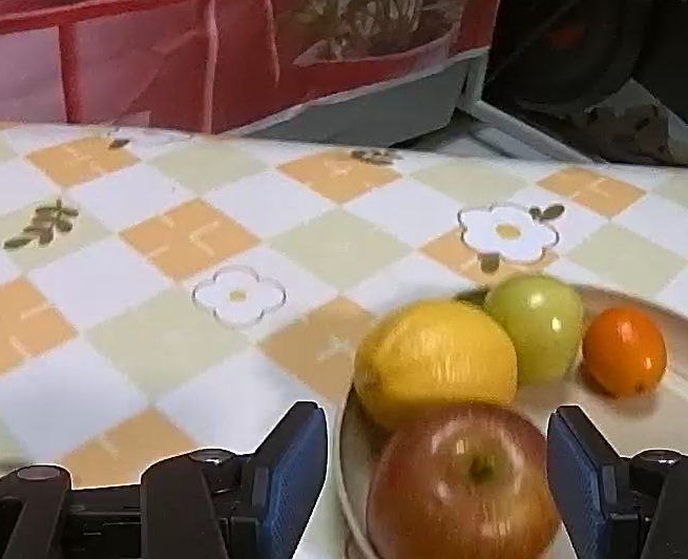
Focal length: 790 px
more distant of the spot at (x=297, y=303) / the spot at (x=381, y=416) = the spot at (x=297, y=303)
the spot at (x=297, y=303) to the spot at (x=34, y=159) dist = 8.2 inches
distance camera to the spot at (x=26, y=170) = 17.5 inches
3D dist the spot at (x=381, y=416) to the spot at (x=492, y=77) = 51.5 inches
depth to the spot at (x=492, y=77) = 58.2 inches
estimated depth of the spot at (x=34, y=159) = 18.0 inches
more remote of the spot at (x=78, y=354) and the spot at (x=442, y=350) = the spot at (x=78, y=354)
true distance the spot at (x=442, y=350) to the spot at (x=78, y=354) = 6.5 inches
